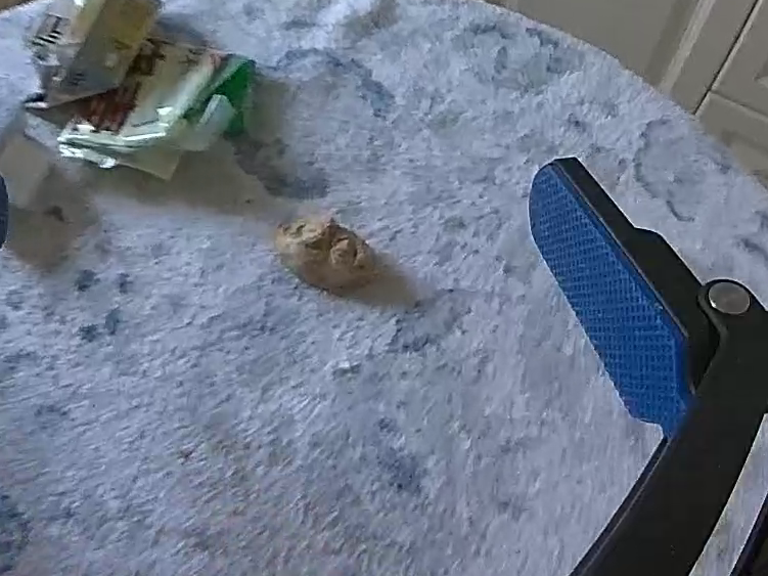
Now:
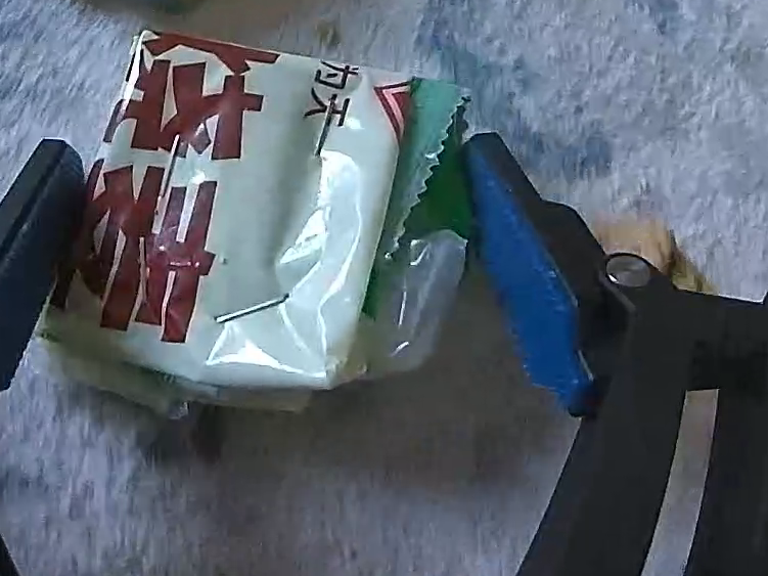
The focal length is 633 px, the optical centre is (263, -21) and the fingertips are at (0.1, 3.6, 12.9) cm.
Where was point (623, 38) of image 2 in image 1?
[347, 121]
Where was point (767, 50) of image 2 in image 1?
[462, 116]
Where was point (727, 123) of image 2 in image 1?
[418, 164]
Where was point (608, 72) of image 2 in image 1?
[333, 141]
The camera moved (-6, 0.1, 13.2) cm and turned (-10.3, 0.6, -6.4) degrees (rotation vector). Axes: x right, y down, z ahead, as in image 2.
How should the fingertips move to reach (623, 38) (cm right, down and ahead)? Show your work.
Same point in image 1: (347, 121)
Lens distortion: too large to triangulate
Depth by eye: about 13.7 cm
Right of the camera: about 8.8 cm
Down from the camera: about 1.4 cm
Offset = (right, down, depth) - fingertips = (8.8, 1.4, 13.7) - (0.1, 3.6, 12.9) = (8.7, -2.2, 0.8) cm
Between the fingers? no
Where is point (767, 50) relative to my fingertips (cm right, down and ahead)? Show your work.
Same point in image 1: (462, 116)
Lens distortion: too large to triangulate
Depth by eye: about 13.1 cm
Right of the camera: about 13.7 cm
Down from the camera: about 1.9 cm
Offset = (right, down, depth) - fingertips = (13.7, 1.9, 13.1) - (0.1, 3.6, 12.9) = (13.6, -1.7, 0.2) cm
Between the fingers? no
